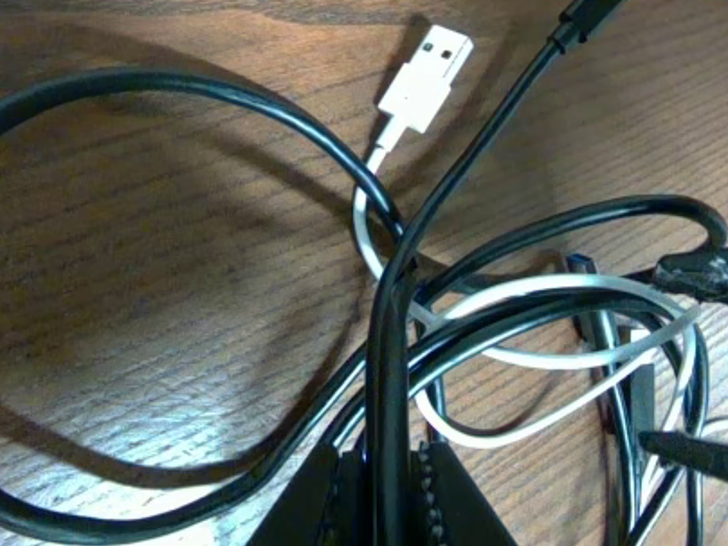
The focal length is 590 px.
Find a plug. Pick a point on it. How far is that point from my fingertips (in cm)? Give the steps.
Where the fingertips would meet: pixel (378, 476), depth ~ 9.5 cm
Plug: pixel (413, 98), depth ~ 15.5 cm
Forward = object depth - fingertip depth = 15.5 - 9.5 = 6.0 cm
Right of the fingertips ~ 0.9 cm
Down from the fingertips ~ -7.9 cm
Total distance = sqrt(forward**2 + right**2 + down**2) = sqrt(6.0**2 + 0.9**2 + (-7.9)**2) = 10.0 cm
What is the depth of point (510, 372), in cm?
18.0
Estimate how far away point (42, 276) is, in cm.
11.6
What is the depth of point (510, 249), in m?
0.159
